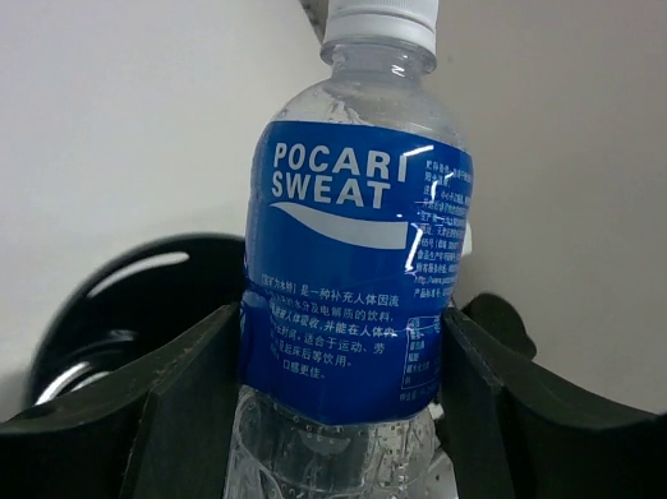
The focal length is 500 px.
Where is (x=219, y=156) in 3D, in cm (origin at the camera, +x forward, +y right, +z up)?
(62.4, -14.0, 11.4)

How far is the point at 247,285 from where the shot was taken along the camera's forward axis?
0.134 m

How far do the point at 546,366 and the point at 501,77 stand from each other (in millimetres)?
438

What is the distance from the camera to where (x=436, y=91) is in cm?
76.3

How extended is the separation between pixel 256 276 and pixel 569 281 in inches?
26.24

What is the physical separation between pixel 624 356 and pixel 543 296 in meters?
0.133

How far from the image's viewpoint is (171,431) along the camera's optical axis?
88mm

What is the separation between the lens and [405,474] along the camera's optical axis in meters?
0.131

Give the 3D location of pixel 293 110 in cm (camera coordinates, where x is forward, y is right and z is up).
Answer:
(12.4, -1.0, 3.4)

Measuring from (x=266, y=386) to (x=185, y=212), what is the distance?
0.476m

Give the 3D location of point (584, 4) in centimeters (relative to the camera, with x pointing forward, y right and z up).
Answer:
(58.9, 30.5, 29.9)

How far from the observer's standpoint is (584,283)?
0.677 metres

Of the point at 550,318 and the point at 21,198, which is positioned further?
the point at 550,318

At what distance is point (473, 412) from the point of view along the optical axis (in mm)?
93

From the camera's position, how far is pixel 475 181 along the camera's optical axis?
0.755m

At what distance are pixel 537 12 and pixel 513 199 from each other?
9.86 inches

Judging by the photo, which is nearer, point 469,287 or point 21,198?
point 21,198

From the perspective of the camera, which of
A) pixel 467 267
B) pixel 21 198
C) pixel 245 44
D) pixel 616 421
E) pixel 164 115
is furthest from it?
pixel 467 267

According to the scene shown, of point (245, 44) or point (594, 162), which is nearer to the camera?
point (594, 162)

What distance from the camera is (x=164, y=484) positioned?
0.277 ft

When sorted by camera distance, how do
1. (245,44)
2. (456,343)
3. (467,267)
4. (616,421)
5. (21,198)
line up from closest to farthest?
(616,421), (456,343), (21,198), (245,44), (467,267)

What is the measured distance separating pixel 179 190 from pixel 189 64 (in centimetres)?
18.5

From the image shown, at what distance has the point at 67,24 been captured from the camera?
0.568 m
